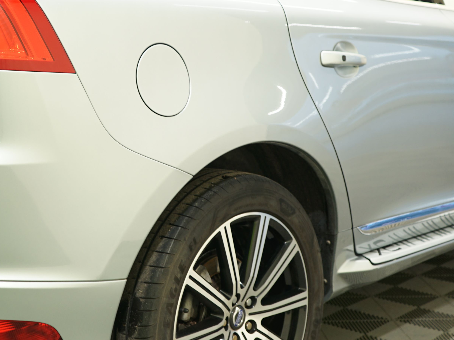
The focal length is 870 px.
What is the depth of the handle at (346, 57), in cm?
240.7
